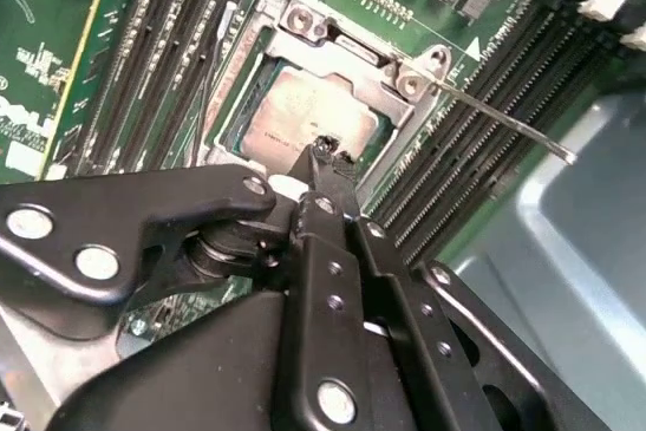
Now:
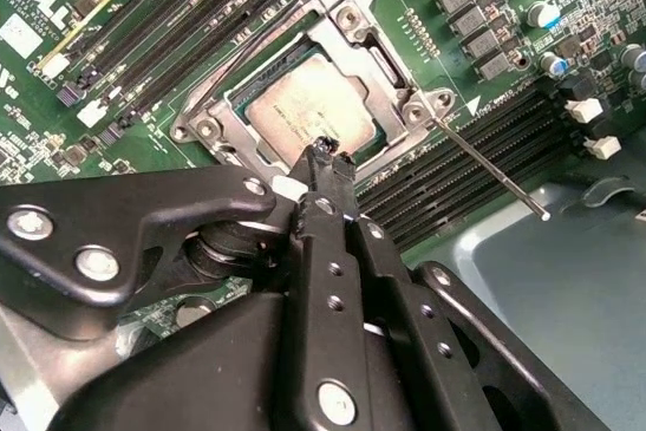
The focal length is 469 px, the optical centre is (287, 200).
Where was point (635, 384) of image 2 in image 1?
out of view
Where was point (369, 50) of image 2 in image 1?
[334, 41]
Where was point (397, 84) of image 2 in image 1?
[380, 63]
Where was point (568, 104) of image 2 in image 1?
[581, 6]
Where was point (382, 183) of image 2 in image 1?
[409, 166]
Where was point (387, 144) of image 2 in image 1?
[396, 127]
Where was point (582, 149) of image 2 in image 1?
[621, 48]
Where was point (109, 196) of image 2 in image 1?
on the gripper
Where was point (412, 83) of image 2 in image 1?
[395, 55]
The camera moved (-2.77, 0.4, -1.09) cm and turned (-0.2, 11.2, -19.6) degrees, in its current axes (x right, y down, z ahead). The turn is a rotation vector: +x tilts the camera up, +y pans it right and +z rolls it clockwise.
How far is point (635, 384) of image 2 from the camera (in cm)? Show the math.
Same point in image 1: out of view, so can't triangulate
Depth by eye ~ 13.8 cm
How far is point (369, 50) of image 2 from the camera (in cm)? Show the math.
Same point in image 1: (334, 41)
Lens distortion: small
Corrected for the turn = (334, 41) rotated by (0.2, -11.2, 19.6) degrees = (294, 50)
Disparity in x = 294 - 369 = -75 px
Pixels from centre = 294 - 287 = 7 px
Depth = (focal length * move right - pixels from centre * move ahead) / disparity = (469 * (-2.77) - 7 * (-1.09)) / (-75) = (-1299.13 - (-7.63)) / (-75) = -1291.5 / (-75) = 17.2 cm
